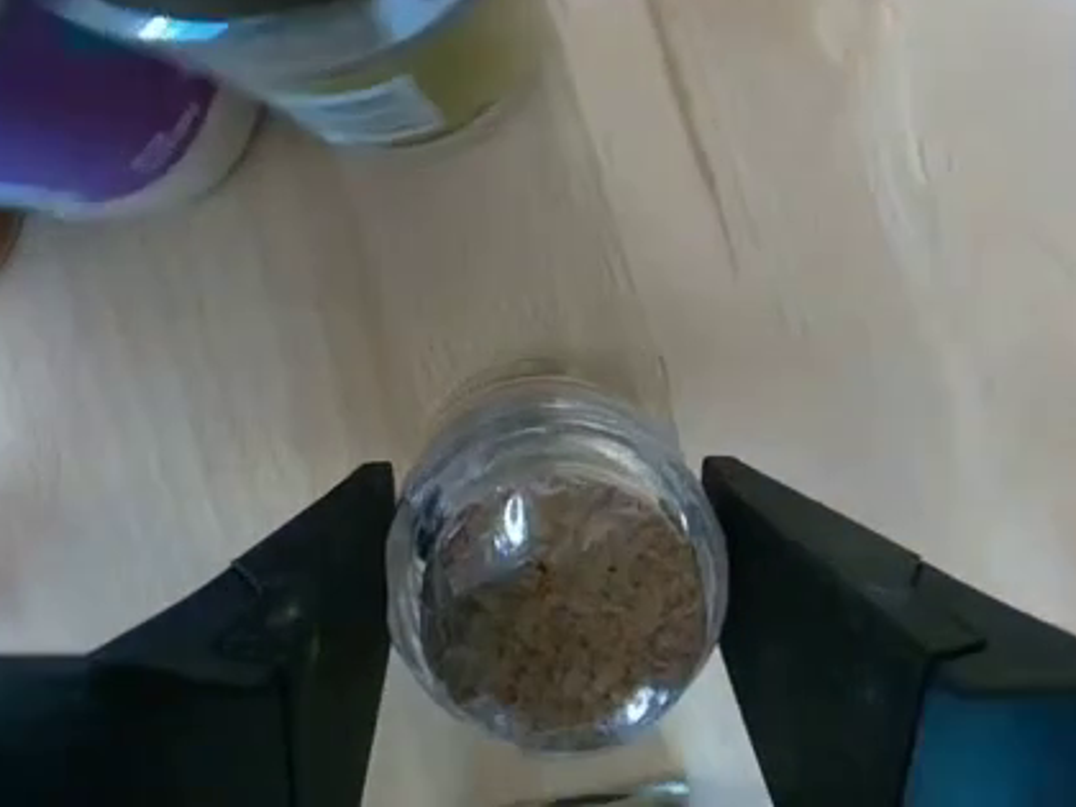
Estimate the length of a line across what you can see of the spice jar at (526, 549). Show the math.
Physical span ≈ 3.6 cm
Edge pixels: (410, 472), (700, 665)
Span in pixels = √((700 − 410)² + (665 − 472)²) = 348 px
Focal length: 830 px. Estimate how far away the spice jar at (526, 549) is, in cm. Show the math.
Depth = focal length × physical span / span in pixels = 830 × 3.6 / 348 = 8.6 cm
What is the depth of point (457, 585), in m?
0.083
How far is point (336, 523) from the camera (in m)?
0.083
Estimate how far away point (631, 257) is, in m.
0.136
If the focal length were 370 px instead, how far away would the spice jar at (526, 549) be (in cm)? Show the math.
Depth = focal length × physical span / span in pixels = 370 × 3.6 / 348 = 3.8 cm
